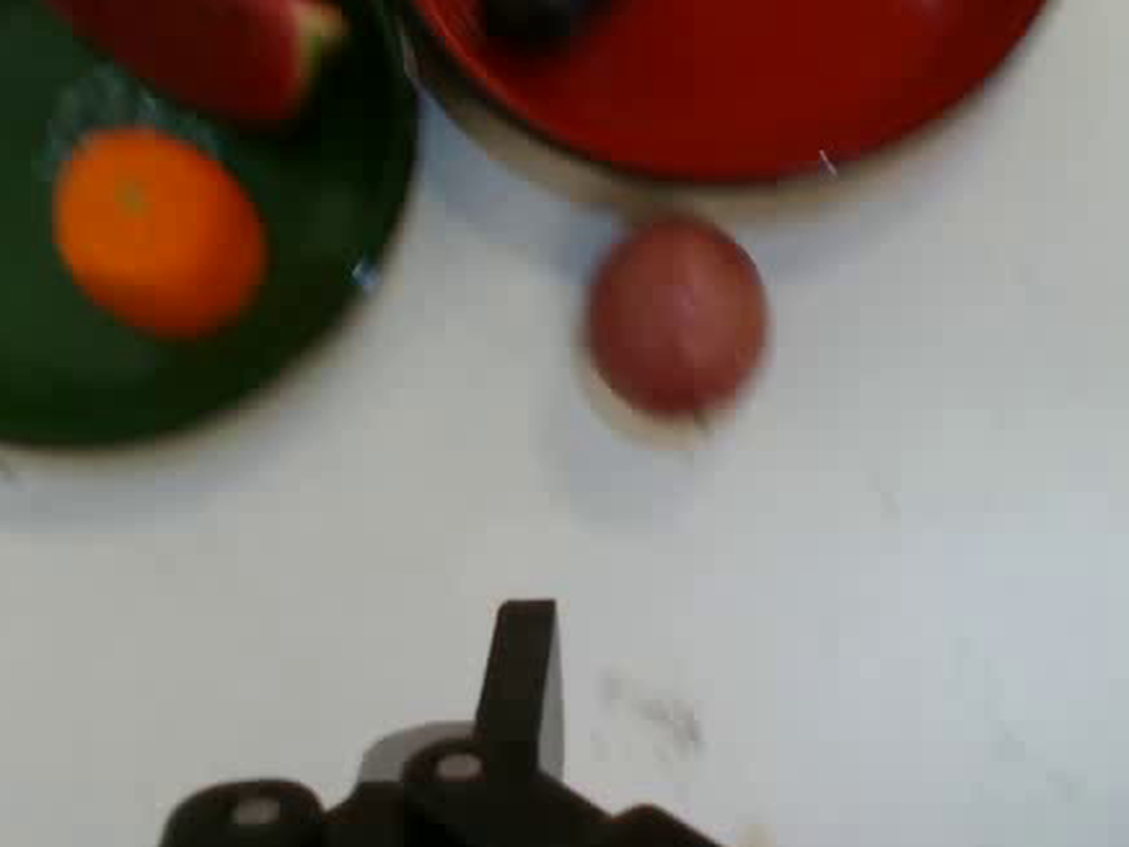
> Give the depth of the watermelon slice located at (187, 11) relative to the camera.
Looks like 51.0 centimeters.
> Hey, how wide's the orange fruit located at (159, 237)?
I'd say 7.1 centimeters.
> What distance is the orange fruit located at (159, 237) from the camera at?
The orange fruit located at (159, 237) sits about 49.9 centimeters away.
